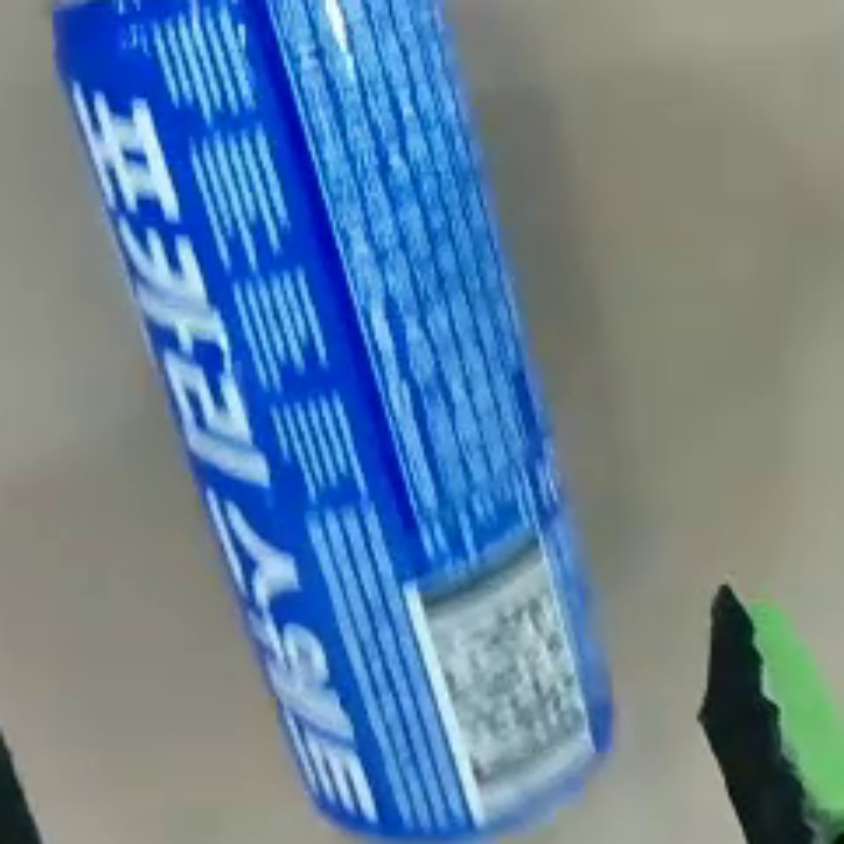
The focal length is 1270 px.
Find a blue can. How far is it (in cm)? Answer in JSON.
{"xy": [257, 68], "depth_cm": 14.7}
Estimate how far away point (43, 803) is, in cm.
23.2
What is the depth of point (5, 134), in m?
0.198
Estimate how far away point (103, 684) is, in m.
0.225
